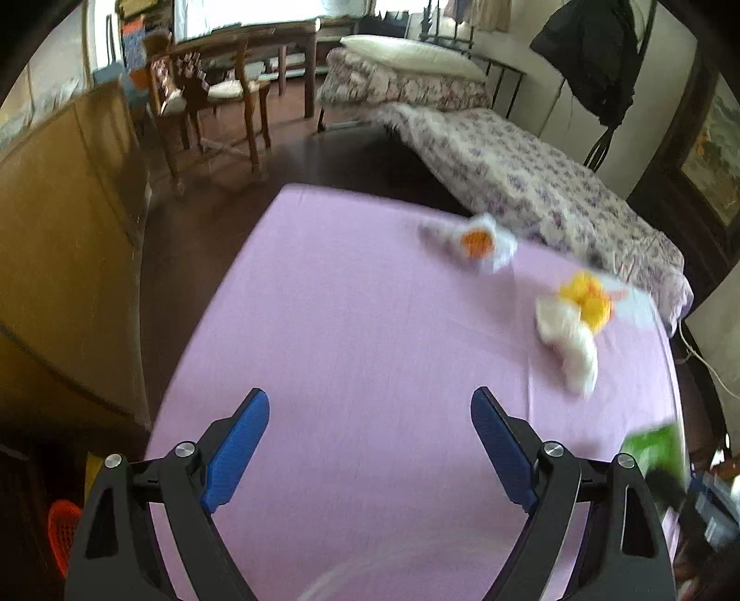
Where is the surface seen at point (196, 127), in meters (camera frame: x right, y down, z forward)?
(-0.942, -1.003, 1.062)

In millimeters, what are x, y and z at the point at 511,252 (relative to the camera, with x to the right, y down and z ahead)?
(120, -53, 218)

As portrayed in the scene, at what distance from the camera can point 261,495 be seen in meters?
0.120

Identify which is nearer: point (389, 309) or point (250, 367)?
point (250, 367)

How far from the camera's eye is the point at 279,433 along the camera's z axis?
14.0 centimetres

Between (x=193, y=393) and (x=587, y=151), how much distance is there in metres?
1.687

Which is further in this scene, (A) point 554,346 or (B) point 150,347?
(B) point 150,347

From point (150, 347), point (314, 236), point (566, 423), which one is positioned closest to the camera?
point (566, 423)

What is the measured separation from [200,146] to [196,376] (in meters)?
1.639

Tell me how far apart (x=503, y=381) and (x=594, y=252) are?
589mm

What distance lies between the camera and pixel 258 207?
99.8 cm

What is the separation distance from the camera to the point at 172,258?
83.0cm

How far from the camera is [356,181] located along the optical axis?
3.744 feet

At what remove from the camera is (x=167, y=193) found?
104.3cm

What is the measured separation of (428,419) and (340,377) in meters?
0.057

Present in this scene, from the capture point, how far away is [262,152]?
4.121ft

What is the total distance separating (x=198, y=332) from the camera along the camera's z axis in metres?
0.167
